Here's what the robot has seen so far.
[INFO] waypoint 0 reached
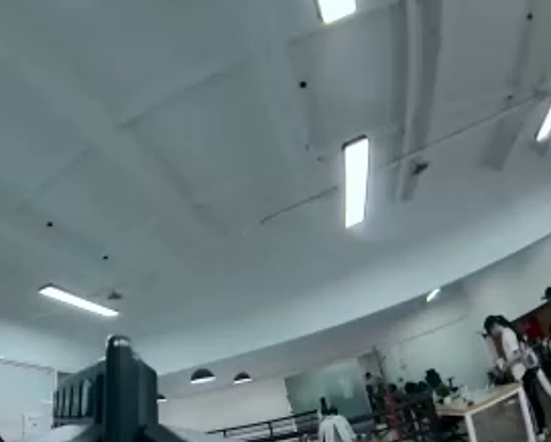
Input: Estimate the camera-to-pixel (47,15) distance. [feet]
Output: ~4.9 feet
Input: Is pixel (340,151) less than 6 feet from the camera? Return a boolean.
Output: false
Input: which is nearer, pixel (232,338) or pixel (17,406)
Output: pixel (17,406)
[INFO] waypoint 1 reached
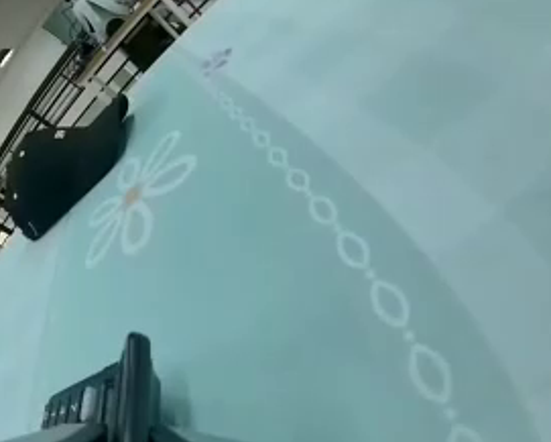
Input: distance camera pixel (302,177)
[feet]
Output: ~0.6 feet
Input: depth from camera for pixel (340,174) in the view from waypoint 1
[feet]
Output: ~0.5 feet
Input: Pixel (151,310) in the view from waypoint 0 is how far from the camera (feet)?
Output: ~14.7 feet
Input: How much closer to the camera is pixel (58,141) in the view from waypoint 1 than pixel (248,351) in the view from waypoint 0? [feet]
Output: 12.1 feet
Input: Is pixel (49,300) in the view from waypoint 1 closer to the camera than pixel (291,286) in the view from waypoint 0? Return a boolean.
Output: true
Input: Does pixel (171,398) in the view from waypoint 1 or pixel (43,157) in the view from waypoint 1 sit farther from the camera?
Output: pixel (43,157) in the view from waypoint 1
